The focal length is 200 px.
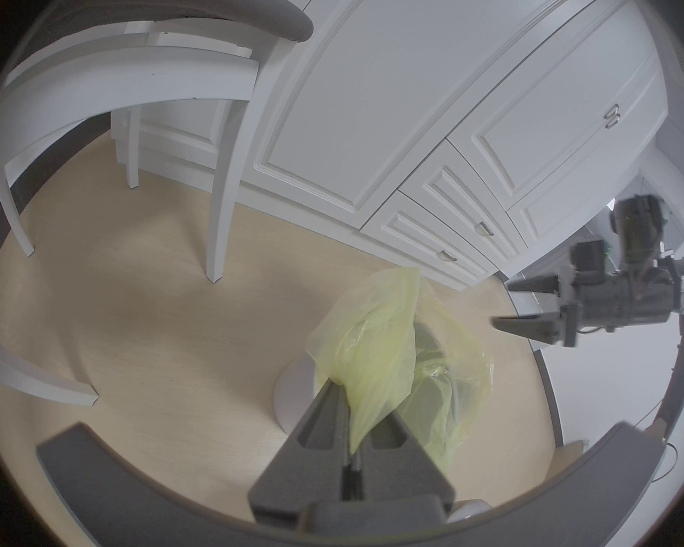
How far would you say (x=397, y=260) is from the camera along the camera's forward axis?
2.510 feet

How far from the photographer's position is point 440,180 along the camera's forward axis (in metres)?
0.470

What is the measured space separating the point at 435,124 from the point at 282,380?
626 mm

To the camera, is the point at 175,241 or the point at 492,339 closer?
the point at 175,241

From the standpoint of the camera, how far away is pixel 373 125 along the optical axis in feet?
1.195

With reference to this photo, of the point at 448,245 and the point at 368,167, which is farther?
the point at 448,245

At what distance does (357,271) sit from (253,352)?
0.402m

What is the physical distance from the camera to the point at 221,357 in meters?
0.309

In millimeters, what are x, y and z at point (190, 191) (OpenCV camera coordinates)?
(-419, -223, 442)

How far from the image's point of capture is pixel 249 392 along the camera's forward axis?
0.302 meters

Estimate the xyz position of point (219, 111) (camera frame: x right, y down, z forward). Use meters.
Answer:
(-0.265, -0.342, 0.306)

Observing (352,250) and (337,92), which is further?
(352,250)

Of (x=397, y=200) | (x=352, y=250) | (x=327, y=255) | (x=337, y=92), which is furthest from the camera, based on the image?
(x=352, y=250)

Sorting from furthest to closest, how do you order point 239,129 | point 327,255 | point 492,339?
point 492,339 → point 327,255 → point 239,129

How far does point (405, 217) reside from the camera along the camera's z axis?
582mm

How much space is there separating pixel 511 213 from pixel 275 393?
0.893m

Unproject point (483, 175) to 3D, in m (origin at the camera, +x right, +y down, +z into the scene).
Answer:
(0.401, -0.282, 0.446)

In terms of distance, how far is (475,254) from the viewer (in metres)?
0.741

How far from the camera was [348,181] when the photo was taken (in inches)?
18.92

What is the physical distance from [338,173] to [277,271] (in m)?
0.288

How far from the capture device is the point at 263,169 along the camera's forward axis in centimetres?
43.7

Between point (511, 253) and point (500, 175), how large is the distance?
0.496 meters

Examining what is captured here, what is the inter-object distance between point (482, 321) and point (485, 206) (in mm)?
820
